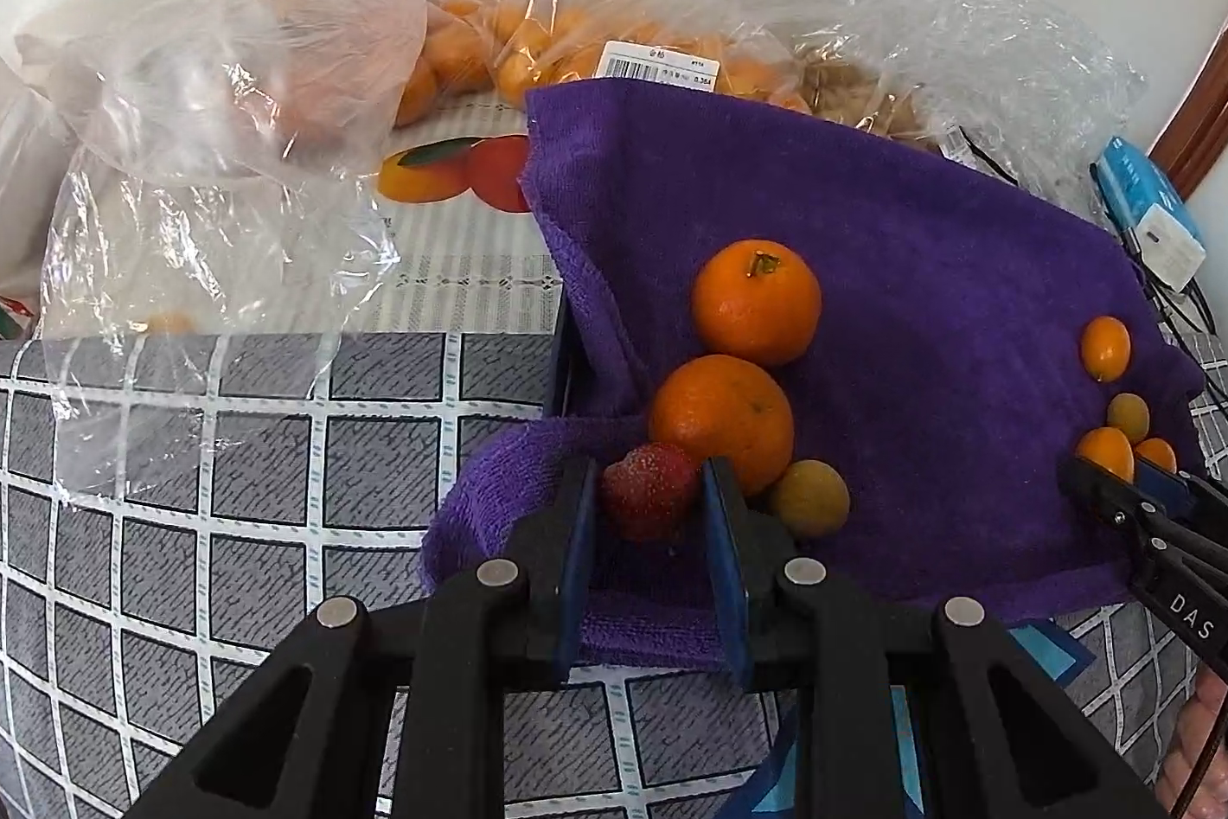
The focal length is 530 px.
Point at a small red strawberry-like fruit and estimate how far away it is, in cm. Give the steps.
Position in the image: (649, 490)
Edge pixels: (611, 520), (696, 463)
Size in pixels = √((696 − 611)² + (520 − 463)²) = 102 px
Real size ≈ 2.2 cm
Depth = focal length × real size / size in pixels = 530 × 2.2 / 102 = 11.4 cm
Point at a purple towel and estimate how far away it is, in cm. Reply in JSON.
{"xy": [942, 385], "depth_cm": 18.8}
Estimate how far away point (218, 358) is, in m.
0.135
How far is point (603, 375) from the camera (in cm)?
14.5
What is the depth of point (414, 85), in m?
0.218
